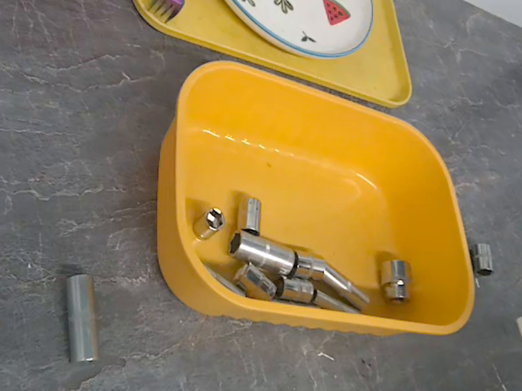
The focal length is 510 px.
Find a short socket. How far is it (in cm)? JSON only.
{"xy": [252, 247], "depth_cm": 35.9}
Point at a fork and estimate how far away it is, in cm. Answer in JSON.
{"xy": [166, 6], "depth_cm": 42.8}
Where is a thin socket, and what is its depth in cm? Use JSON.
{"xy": [79, 285], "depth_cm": 30.4}
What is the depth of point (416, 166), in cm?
42.8
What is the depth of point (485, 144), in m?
0.58
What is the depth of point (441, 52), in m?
0.61
